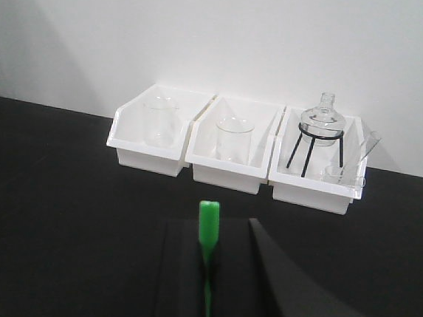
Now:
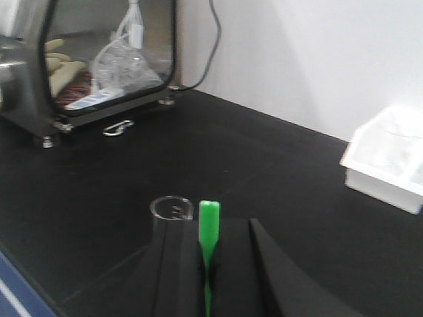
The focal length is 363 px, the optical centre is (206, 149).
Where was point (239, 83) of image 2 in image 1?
[13, 76]
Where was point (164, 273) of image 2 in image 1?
on the gripper
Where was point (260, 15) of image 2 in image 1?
[14, 1]
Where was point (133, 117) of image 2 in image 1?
out of view
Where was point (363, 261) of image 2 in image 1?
[120, 233]
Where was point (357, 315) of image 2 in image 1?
on the gripper
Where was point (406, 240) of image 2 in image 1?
[164, 202]
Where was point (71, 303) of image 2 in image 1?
out of view
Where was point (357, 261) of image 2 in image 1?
[114, 234]
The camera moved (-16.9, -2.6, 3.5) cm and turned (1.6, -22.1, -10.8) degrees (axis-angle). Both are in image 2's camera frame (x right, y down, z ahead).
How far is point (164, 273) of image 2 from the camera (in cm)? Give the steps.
Match in image 1: it moves with the camera, so can't triangulate
Estimated depth: about 8.9 cm
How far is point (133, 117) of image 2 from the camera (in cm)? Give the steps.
Match in image 1: out of view, so can't triangulate
Estimated depth: about 96.6 cm
